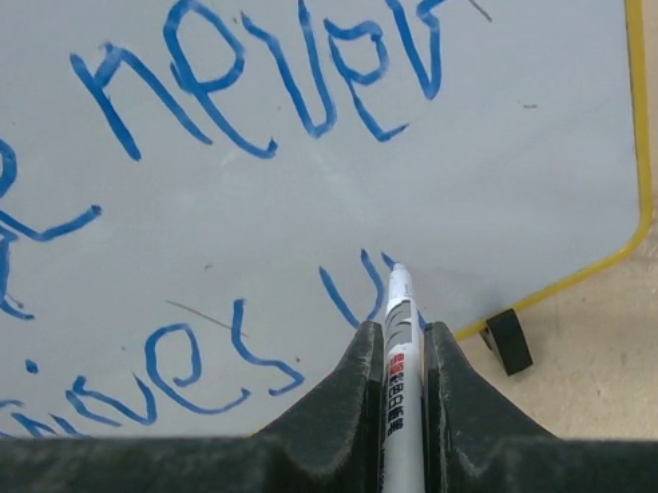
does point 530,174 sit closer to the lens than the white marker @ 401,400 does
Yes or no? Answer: No.
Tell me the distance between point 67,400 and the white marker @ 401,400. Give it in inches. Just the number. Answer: 6.5
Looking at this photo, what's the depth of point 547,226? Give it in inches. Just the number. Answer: 9.2
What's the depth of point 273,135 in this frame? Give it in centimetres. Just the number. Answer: 18.8
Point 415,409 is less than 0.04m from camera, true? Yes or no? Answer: No.
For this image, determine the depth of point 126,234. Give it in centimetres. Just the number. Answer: 19.6
